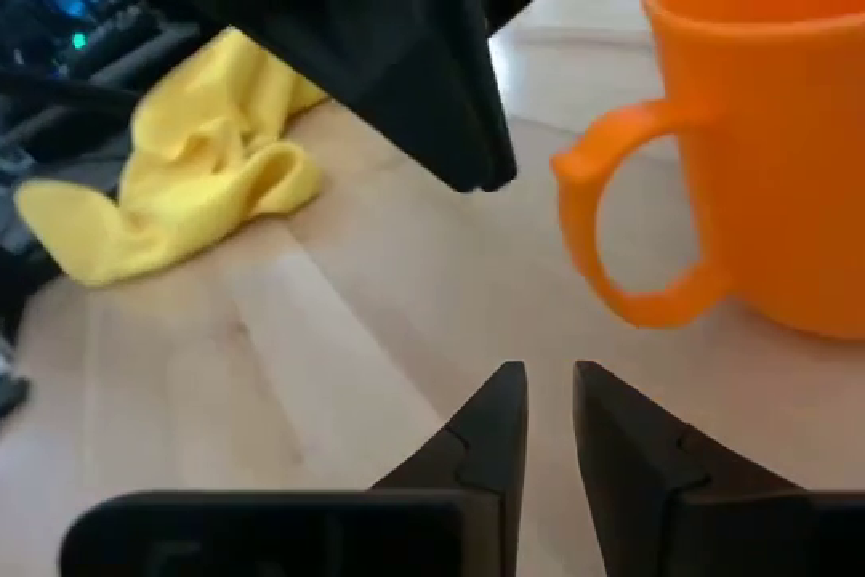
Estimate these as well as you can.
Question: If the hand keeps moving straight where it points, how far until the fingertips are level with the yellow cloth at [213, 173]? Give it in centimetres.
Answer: The yellow cloth at [213, 173]: 27.2 cm.

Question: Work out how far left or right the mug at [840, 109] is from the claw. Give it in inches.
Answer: Estimate: 1.8 in to the right.

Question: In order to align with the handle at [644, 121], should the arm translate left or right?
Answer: The handle at [644, 121]? right.

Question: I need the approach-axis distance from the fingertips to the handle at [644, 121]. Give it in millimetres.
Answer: About 15 mm, forward only.

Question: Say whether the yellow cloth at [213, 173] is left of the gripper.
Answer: Yes.

